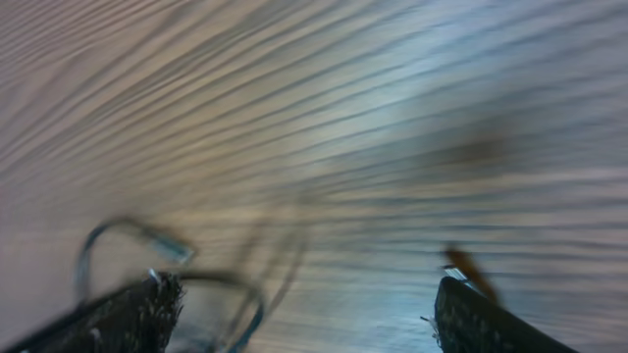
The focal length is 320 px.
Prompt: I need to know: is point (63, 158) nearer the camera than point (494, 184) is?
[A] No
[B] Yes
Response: [A]

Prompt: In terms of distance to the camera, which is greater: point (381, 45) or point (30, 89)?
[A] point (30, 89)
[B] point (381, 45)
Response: [A]

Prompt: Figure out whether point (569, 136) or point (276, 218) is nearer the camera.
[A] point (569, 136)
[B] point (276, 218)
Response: [A]

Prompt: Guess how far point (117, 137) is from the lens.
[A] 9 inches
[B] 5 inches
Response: [A]

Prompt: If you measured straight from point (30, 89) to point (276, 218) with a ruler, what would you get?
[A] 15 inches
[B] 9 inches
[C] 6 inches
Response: [B]

